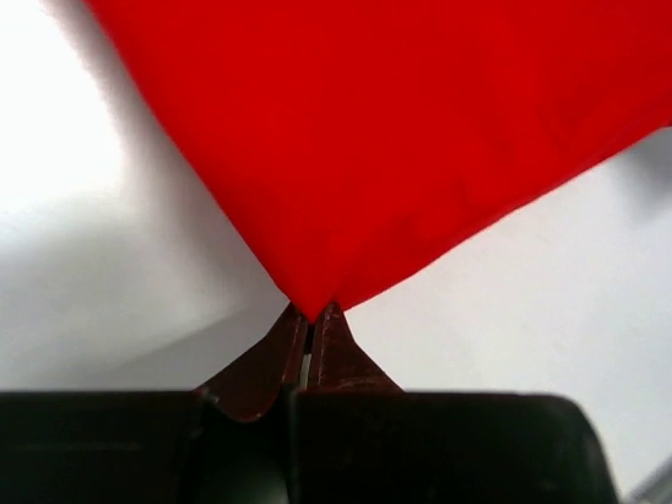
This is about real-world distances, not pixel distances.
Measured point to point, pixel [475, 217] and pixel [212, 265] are 0.103 m apart.
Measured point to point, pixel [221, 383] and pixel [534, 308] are 0.204 m apart.
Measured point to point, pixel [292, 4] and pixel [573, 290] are 0.206 m apart.
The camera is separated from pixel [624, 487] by 0.311 m.
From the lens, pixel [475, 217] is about 0.192 m away.
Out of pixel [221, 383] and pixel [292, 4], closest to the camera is pixel [221, 383].
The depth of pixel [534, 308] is 0.247 m.
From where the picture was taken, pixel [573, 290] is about 0.261 m away.
